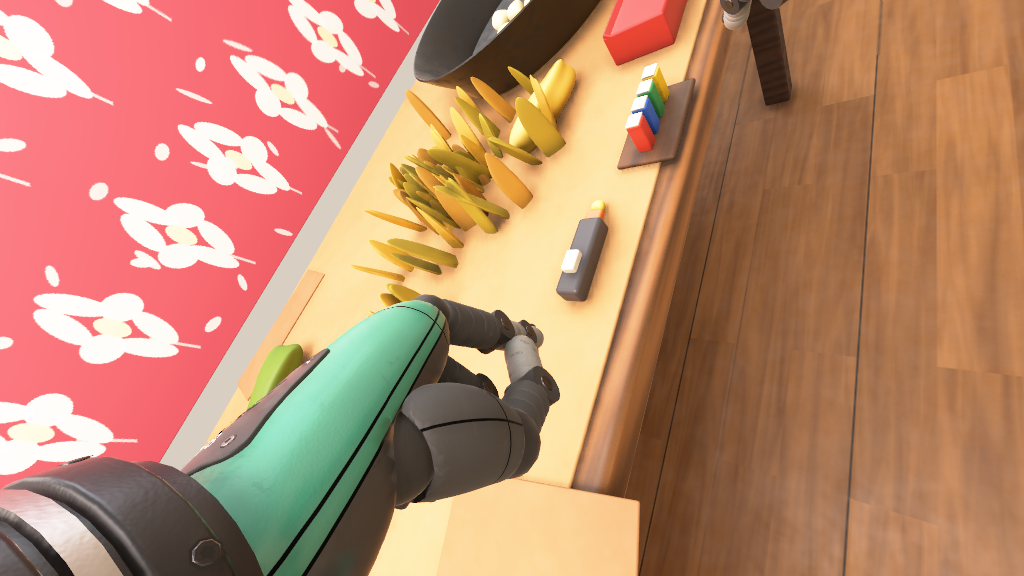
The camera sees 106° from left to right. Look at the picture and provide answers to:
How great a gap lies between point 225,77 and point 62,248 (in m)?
0.674

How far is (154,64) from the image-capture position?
1.142m

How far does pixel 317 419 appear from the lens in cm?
7.9

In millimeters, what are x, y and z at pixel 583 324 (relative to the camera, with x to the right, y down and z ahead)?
(84, 43, 461)

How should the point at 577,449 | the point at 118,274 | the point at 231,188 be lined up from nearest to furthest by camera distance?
the point at 577,449, the point at 118,274, the point at 231,188

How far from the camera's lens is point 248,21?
1305mm

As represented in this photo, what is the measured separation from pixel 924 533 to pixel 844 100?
1132 mm

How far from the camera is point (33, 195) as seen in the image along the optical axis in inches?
38.90

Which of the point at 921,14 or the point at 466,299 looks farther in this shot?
the point at 921,14

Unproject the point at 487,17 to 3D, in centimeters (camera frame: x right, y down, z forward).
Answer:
(-7.4, -82.2, 118.8)

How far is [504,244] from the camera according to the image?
0.629 metres

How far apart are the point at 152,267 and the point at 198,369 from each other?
1.105ft

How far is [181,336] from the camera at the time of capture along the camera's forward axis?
1207mm

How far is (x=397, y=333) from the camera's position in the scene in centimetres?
11.2

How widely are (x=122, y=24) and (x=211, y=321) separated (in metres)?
0.868

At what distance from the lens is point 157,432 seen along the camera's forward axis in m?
1.174

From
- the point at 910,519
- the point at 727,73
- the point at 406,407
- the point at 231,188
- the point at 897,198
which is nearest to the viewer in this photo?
the point at 406,407

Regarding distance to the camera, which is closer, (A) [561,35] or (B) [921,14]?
(A) [561,35]

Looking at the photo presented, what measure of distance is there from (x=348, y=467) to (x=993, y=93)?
5.134 feet

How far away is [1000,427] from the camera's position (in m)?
0.702

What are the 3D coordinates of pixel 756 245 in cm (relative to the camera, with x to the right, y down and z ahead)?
(70.3, -12.2, 112.4)

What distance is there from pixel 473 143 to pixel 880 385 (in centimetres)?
98.0

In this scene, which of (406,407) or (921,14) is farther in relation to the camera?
(921,14)
